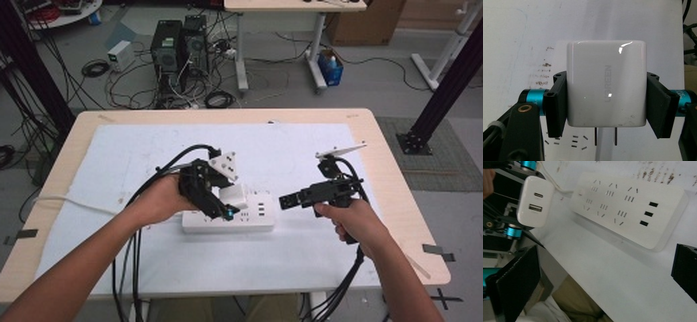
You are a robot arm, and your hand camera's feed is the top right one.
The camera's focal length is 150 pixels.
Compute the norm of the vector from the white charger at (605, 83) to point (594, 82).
6 mm

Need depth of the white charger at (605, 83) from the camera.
79 mm

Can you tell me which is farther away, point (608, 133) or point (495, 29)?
Point (495, 29)

